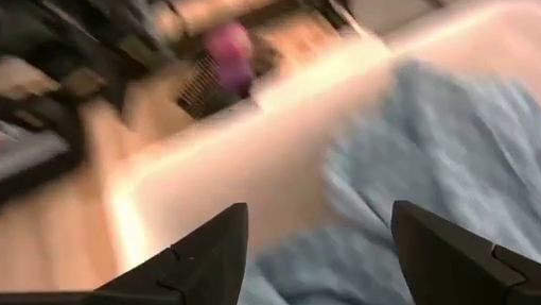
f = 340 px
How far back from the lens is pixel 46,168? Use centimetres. 52.0 centimeters
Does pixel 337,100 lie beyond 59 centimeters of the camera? no
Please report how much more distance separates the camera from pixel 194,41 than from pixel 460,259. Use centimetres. 58.8 centimeters
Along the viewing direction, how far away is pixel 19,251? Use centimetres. 49.0 centimeters
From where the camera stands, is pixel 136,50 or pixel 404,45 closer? pixel 404,45
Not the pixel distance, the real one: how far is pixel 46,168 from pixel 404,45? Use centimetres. 50.7 centimeters
